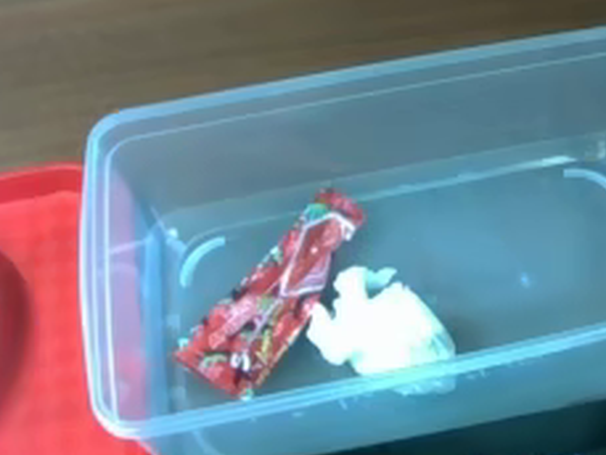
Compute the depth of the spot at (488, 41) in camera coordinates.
61.1 centimetres

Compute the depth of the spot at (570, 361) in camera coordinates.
37.3 centimetres

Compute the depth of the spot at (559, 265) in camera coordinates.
48.4 centimetres

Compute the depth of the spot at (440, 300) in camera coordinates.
48.2 centimetres

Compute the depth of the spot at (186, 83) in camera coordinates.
62.1 centimetres

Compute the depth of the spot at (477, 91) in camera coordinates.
47.3 centimetres

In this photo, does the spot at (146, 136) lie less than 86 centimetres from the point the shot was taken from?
yes

